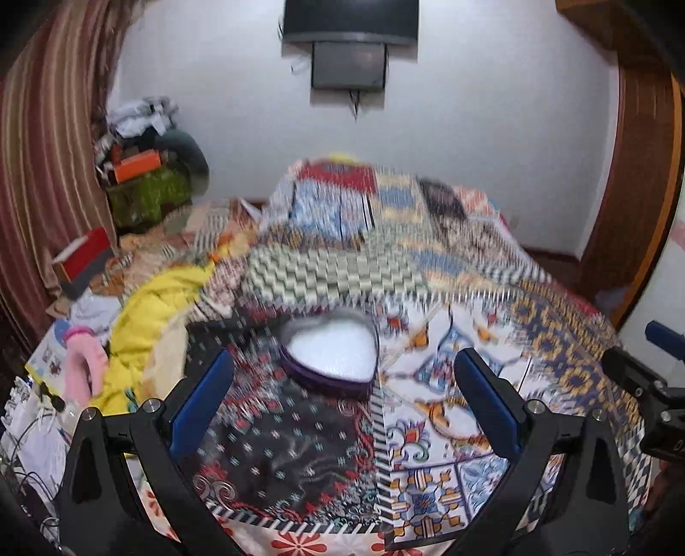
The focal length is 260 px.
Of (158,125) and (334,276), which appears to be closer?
(334,276)

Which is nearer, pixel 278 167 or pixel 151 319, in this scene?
pixel 151 319

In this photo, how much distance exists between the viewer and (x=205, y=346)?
0.275 m

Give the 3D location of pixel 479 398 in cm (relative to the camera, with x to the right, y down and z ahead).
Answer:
(4.9, 4.5, 7.9)

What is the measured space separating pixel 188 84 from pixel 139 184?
0.733 m

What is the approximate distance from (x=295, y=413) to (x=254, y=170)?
1.592m

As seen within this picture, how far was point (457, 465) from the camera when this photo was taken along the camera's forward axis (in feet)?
0.551

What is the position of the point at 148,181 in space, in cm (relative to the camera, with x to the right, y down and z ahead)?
(-106.0, -51.0, 107.6)

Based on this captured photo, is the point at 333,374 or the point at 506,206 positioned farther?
the point at 506,206

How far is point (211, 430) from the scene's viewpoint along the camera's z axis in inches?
7.19

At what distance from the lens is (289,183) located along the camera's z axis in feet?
2.382

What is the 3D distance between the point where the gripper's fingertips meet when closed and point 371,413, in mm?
132

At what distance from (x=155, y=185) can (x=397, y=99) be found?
4.745 ft

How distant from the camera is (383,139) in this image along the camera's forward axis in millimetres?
1370

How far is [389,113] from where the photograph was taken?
127.4cm

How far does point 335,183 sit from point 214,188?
122.4 cm

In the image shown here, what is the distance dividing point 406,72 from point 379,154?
1.769ft

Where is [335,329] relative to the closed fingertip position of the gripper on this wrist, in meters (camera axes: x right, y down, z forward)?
(-0.008, 0.022, 0.142)

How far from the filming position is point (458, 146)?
4.436ft

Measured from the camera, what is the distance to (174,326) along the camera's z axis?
0.307 meters

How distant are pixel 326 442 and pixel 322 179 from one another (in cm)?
69.3

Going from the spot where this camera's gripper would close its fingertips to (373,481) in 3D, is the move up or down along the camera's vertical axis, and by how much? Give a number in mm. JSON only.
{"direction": "down", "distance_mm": 126}

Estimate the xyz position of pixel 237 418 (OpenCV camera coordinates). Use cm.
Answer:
(-9.4, 12.7, 19.5)

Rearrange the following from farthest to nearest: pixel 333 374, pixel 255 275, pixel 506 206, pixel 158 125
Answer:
pixel 506 206 > pixel 158 125 > pixel 255 275 > pixel 333 374

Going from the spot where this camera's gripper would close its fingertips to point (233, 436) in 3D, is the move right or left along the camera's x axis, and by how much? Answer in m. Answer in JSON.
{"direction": "left", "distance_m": 0.095}

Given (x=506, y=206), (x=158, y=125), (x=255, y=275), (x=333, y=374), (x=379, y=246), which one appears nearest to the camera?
(x=333, y=374)

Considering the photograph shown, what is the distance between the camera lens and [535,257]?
1.729 m
